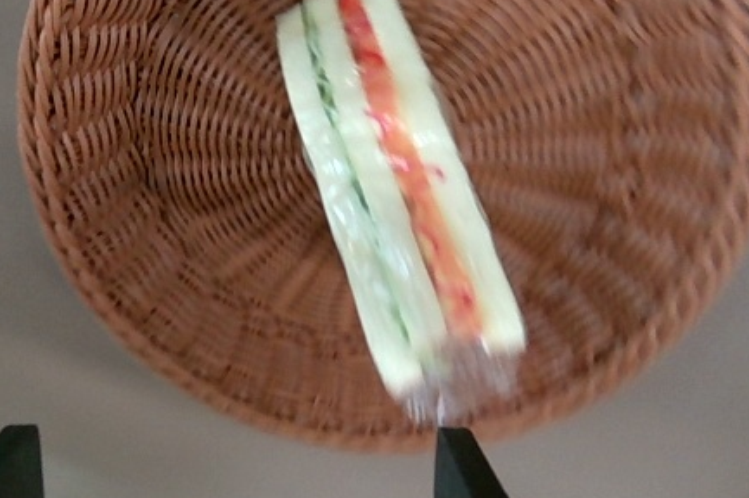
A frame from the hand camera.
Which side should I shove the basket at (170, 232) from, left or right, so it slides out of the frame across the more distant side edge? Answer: left
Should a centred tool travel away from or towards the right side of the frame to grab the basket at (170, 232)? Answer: away from
